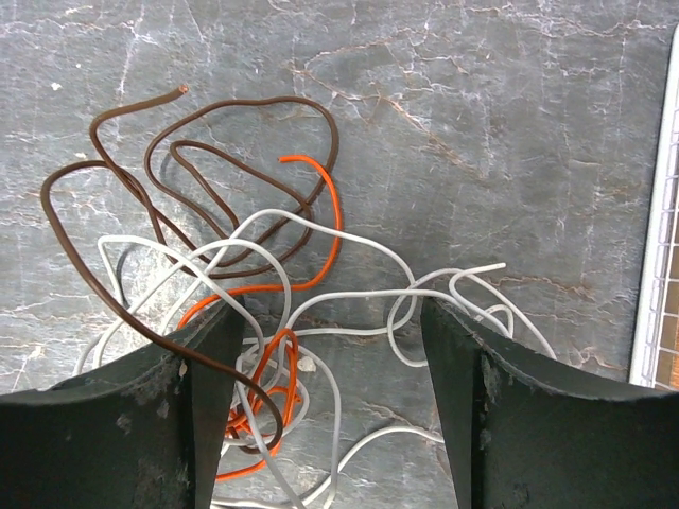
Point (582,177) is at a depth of 6.3 inches.
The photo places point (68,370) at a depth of 5.9 inches.
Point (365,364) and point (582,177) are 4.4 inches apart.
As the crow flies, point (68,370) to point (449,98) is 6.8 inches.
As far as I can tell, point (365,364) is 6.2 inches from the camera.
